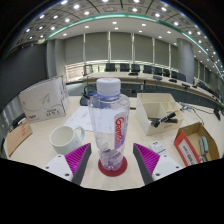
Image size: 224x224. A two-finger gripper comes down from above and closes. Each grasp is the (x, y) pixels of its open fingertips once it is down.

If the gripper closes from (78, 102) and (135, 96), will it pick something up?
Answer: Yes

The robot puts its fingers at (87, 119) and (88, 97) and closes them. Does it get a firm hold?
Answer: No

